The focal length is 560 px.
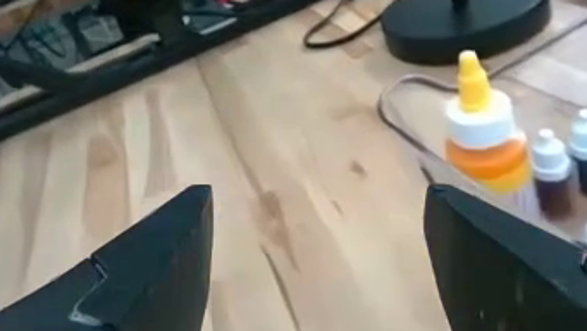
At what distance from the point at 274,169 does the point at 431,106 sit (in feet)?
0.436

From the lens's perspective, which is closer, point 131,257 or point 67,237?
point 131,257

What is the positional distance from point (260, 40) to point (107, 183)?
0.271 metres

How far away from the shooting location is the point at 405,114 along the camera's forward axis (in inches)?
17.40

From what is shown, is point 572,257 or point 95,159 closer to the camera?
point 572,257

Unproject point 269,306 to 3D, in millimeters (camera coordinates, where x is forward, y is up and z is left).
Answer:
(328, -80, 14)

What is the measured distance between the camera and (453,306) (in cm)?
9.6

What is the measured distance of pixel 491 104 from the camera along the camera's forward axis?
23.9 cm

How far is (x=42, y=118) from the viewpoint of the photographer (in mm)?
699

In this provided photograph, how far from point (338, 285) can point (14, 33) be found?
1.608 meters

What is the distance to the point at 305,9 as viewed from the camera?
0.720 metres

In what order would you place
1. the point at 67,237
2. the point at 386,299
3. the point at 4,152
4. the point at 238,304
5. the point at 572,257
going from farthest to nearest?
1. the point at 4,152
2. the point at 67,237
3. the point at 238,304
4. the point at 386,299
5. the point at 572,257

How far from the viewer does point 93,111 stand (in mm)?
674

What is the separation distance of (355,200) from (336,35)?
0.289m

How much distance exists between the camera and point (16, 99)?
0.747 m

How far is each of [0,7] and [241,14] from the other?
1.250 m

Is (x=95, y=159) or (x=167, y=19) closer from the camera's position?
(x=95, y=159)

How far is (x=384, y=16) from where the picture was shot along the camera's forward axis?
547 mm

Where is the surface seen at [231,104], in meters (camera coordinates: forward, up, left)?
(0.560, 0.062, 0.063)

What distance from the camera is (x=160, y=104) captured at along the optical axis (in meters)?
0.619

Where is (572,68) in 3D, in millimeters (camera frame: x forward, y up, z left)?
(419, 73, -209)

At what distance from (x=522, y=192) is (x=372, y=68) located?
28.9 cm

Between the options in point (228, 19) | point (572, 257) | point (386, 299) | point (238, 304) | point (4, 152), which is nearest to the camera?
point (572, 257)
